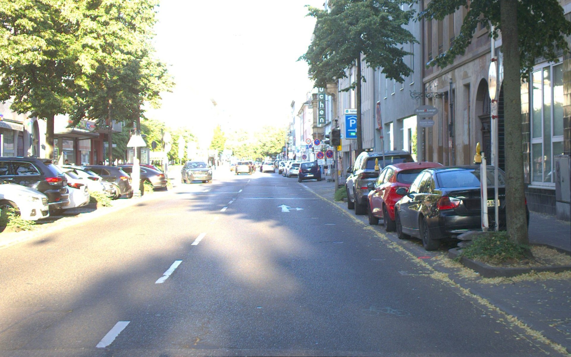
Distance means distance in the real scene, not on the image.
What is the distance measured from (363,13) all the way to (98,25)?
9.50 metres

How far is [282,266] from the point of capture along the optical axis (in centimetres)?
1511

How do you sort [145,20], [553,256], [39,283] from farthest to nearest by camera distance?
[145,20]
[553,256]
[39,283]

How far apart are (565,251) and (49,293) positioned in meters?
7.54

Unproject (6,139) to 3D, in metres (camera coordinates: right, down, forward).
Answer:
(-12.99, -1.65, 47.87)

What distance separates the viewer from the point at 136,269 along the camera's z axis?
571 inches

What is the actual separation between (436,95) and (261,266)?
77.3 feet

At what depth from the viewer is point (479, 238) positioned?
15.4 m

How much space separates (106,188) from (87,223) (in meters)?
10.7

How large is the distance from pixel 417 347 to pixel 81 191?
22.6 meters

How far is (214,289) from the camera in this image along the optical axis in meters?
12.3

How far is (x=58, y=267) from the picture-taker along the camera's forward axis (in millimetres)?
15149

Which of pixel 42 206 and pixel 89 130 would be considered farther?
pixel 89 130

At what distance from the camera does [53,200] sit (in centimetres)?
2540

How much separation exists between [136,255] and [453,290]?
20.3 ft

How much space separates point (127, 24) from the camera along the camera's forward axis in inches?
1290

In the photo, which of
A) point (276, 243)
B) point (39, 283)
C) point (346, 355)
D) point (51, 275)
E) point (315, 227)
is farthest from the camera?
point (315, 227)

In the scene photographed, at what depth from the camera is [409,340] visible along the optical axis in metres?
8.87

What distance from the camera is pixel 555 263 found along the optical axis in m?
14.2

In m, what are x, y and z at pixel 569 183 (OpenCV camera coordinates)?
(6.14, 0.17, 21.91)

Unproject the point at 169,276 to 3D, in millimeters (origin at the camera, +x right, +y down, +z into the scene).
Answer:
(-1534, 1350, 13651)

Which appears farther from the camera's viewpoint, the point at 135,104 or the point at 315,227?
the point at 135,104
